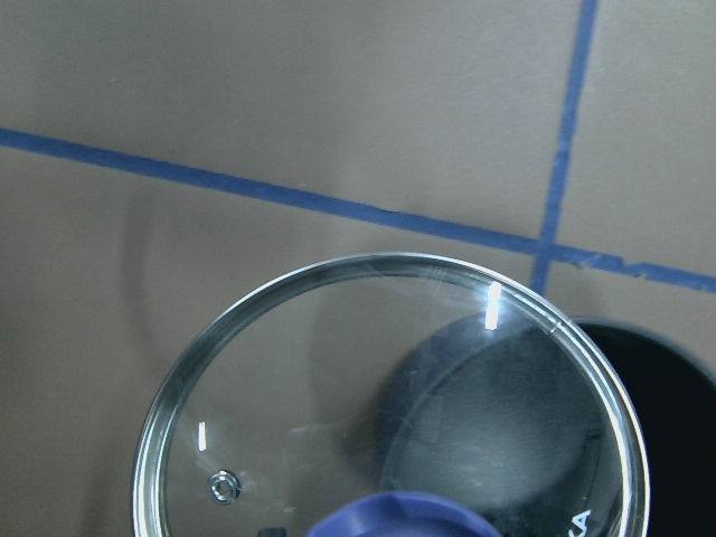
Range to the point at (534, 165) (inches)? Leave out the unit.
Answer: 12.1
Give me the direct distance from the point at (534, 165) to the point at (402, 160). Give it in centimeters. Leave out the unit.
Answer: 7.8
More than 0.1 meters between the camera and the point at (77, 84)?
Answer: yes
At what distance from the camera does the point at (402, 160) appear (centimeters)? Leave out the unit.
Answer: 30.2
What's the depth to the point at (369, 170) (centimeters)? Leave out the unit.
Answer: 30.2
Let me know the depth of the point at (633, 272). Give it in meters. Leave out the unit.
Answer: 0.312
